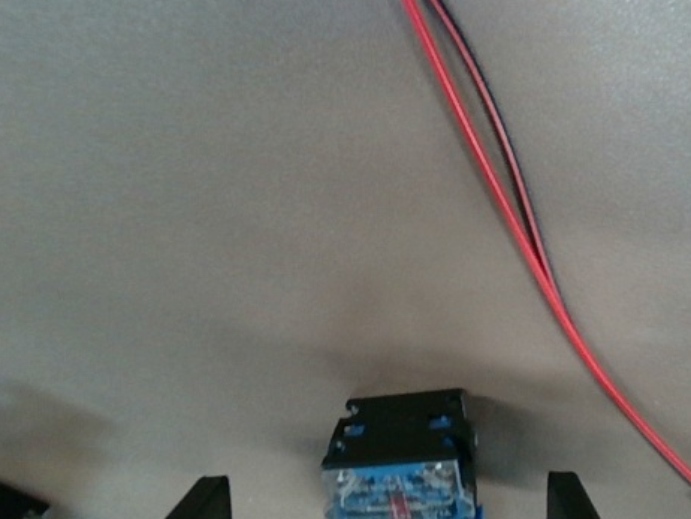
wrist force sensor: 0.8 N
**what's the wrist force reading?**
0.8 N

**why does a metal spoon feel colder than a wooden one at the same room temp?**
Metal conducts heat away from your hand faster than wood does.

**How far does the spot at (397, 494) lie from the point of view of this shot? [millimeters] Just the number.**
139

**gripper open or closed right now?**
Open, jaws apart

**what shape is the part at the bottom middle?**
It's boxy, like a small block with notched edges.

**How far should you strafe to line up with the spot at (397, 494)? [millimeters] Just the number. Use signs: + is right.**
3

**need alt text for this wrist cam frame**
A black and clear-blue component sits near the gripper's dark tips on a plain grey surface, with red and black wires at the right.

